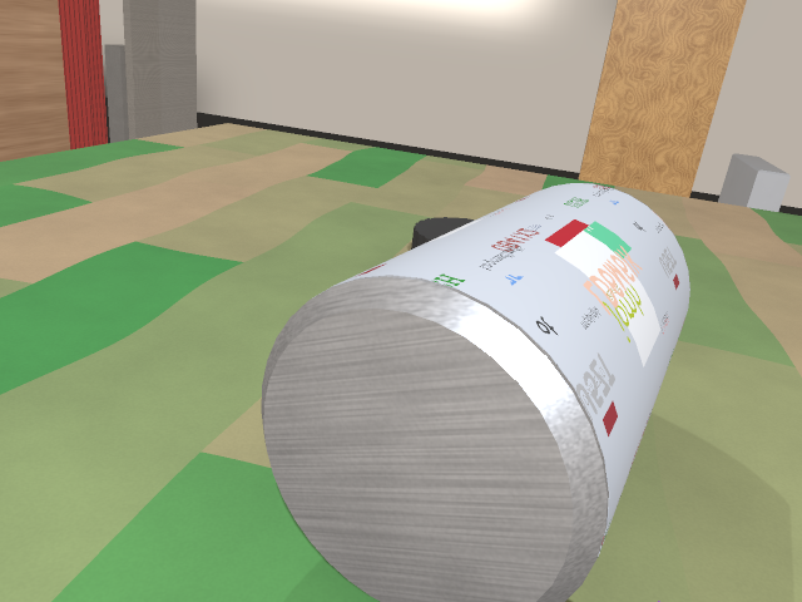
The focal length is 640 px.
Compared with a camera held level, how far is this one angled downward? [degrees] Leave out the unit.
22
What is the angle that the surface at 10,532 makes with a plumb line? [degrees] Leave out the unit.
90
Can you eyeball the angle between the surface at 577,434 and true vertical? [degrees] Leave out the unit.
23
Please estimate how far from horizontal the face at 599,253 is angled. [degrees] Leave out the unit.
27
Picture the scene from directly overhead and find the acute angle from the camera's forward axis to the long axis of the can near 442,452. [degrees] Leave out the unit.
26
